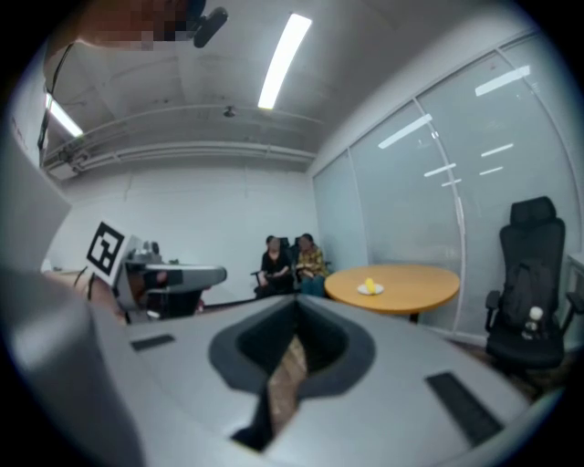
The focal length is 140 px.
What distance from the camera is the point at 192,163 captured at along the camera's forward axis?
225.0 centimetres

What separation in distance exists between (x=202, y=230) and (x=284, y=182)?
6.189 feet

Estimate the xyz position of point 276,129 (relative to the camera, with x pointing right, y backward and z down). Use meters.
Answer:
(-0.393, -2.633, -2.202)

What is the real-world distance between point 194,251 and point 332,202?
257.8 cm

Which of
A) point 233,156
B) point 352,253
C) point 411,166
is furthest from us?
point 233,156

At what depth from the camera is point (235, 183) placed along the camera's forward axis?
8.252 ft

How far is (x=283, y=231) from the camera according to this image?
2704 millimetres

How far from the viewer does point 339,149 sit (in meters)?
2.01

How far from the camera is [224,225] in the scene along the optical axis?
2.35m

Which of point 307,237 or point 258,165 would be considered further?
point 258,165

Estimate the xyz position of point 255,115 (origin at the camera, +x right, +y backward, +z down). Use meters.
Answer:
(-0.751, -2.162, -2.195)

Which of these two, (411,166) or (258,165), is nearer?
(411,166)

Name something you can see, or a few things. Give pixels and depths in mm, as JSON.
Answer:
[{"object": "cob", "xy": [370, 286], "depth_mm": 734}]

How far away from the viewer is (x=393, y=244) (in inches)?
52.40

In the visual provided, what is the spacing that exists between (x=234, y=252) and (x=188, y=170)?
1900 millimetres

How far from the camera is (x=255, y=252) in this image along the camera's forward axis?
8.113ft

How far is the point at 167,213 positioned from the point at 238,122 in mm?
2268

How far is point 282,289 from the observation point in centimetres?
183.1
